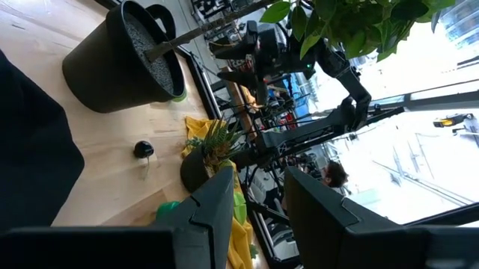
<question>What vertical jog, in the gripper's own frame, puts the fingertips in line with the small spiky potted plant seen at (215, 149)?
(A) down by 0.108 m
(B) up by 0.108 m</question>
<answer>(A)</answer>
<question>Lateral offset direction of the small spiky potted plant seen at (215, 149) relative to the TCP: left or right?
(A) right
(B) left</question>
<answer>(B)</answer>
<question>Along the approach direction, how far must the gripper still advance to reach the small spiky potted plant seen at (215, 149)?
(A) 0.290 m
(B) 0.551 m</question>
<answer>(A)</answer>
